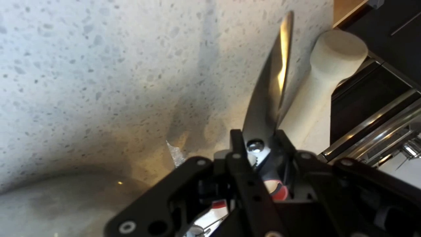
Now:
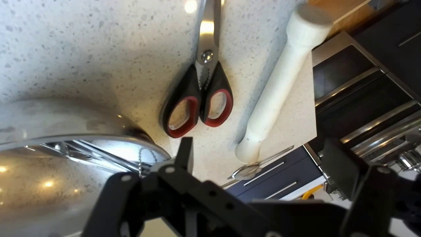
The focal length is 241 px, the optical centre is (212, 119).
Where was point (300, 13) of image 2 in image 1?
[329, 44]
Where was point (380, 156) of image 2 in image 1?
[386, 148]
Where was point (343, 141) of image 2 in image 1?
[347, 136]
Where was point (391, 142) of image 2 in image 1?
[395, 133]
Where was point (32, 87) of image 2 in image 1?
[19, 176]
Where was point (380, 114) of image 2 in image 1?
[381, 107]
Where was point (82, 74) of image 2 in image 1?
[79, 149]
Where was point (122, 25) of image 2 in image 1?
[124, 92]
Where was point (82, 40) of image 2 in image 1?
[76, 117]
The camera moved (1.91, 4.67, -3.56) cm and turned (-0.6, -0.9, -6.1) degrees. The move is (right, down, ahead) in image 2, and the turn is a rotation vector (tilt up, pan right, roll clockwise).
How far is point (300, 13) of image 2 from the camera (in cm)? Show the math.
Match in image 1: (329, 44)
Lens distortion: small
Corrected for the turn = (329, 44) rotated by (0.6, 0.9, 6.1) degrees = (342, 54)
Parallax in x = 342 − 300 = 42 px
Pixels from centre = 342 − 212 = 130 px
Depth = (focal length × move right − pixels from centre × move ahead) / parallax = (241 × 1.91 − 130 × (-3.56)) / 42 = (460.31 − (-462.8)) / 42 = 923.11 / 42 = 22.0 cm
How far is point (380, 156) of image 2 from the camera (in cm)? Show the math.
Match in image 1: (386, 148)
Lens distortion: small
Corrected for the turn = (386, 148) rotated by (0.6, 0.9, 6.1) degrees = (388, 164)
Parallax in x = 388 − 380 = 8 px, too small to triangulate
Estimated depth ≈ 156.4 cm
